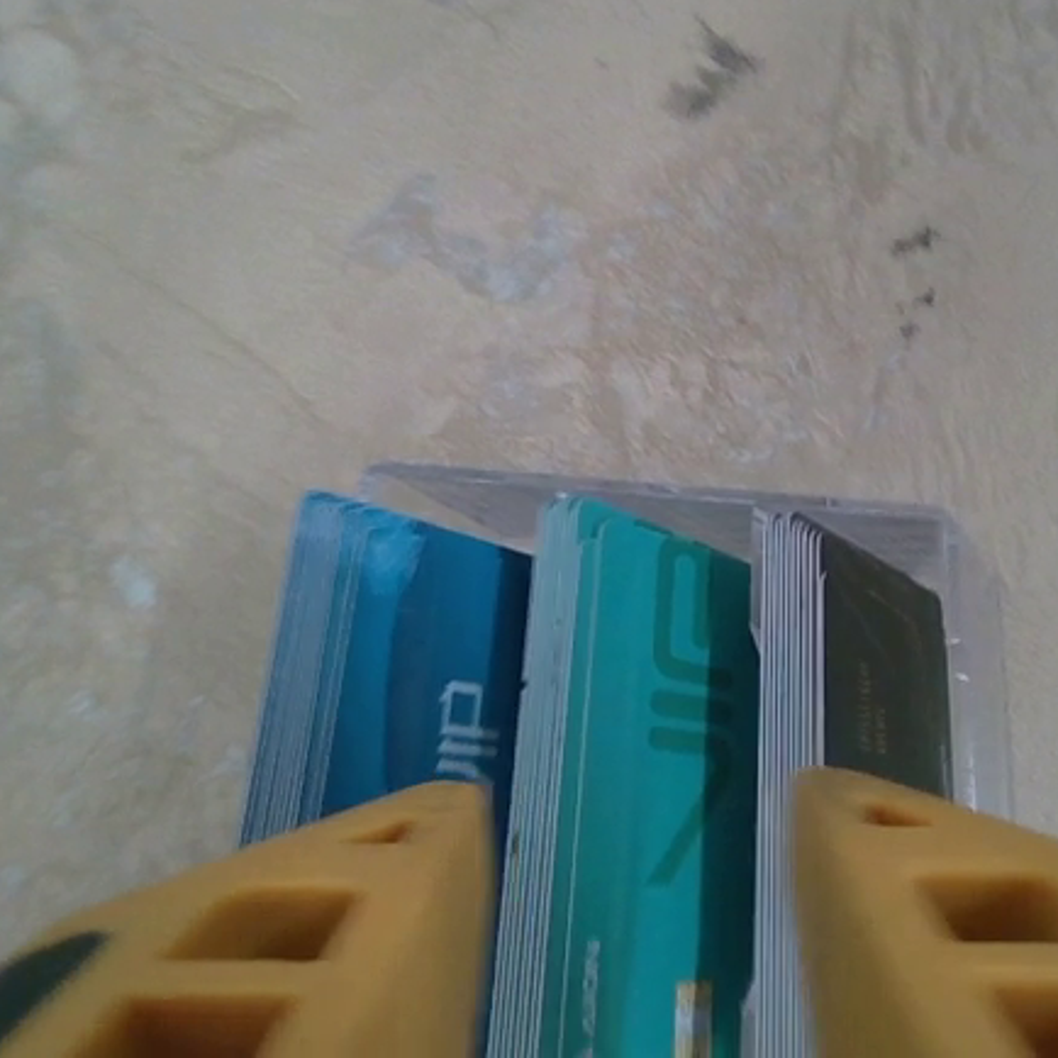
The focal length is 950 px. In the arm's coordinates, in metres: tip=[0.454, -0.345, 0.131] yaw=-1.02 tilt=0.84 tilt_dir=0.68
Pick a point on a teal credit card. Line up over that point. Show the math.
Teal credit card: pixel (656, 808)
Spot straight below the gripper: (683, 824)
Offset right in the image: about -0.004 m
Offset up in the image: about 0.003 m
Image right, in the arm's axes = (cos(yaw), sin(yaw)) = (cos(-1.02), sin(-1.02)) = (0.523, -0.852)
Image up, in the arm's axes = (-sin(yaw), cos(yaw)) = (0.852, 0.523)
Move = offset right * image right + offset up * image up = -0.004 * (0.523, -0.852) + 0.003 * (0.852, 0.523) = (0.000, 0.005) m
Target = tip + move = (0.454, -0.345) + (0.000, 0.005) = (0.454, -0.340) m
Length of the move = sqrt(0.000^2 + 0.005^2) = 0.005 m
Lined up before moving (within 0.02 m)? 0.005 < 0.02, so yes
